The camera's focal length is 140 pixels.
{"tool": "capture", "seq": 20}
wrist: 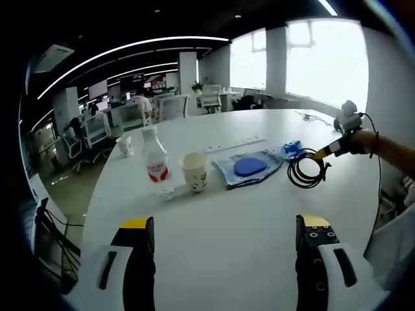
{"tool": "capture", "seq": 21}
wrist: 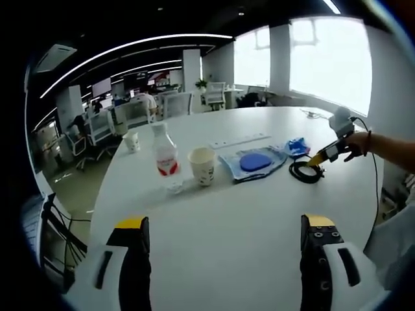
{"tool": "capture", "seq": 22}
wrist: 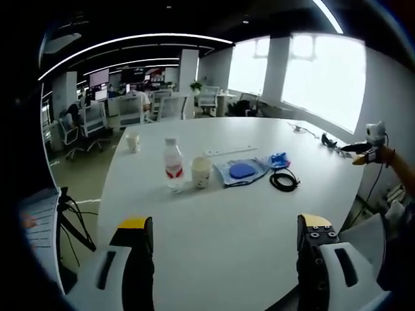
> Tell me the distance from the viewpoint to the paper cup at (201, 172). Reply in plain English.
15.4 in, roughly.
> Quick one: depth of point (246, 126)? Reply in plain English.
Around 41.4 in.
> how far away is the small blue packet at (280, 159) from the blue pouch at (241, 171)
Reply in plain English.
I get 9.0 in.
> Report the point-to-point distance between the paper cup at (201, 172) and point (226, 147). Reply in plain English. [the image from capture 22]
approx 13.4 in
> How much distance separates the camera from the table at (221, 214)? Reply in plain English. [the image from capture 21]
Roughly 10.9 in from the viewpoint.
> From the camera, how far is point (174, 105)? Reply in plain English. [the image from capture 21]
Point (174, 105) sits about 60.4 in away.
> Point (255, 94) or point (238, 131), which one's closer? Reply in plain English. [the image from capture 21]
That's point (238, 131).
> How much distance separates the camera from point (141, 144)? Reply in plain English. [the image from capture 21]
Somewhere near 23.4 in.
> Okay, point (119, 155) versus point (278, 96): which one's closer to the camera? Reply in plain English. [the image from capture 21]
Point (119, 155) is in front.
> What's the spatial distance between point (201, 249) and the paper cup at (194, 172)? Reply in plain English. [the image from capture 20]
Close to 6.4 in.
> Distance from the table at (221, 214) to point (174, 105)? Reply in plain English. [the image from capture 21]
62.8 in
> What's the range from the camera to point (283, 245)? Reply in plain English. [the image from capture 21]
That's 7.9 in.
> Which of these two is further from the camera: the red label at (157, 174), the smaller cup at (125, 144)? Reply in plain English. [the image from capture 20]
The smaller cup.
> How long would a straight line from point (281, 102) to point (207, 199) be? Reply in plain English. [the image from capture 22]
114.9 in
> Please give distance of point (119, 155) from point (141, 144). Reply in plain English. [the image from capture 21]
Somewhere around 5.1 in.
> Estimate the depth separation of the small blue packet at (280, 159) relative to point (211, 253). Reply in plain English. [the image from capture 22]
by 13.9 in
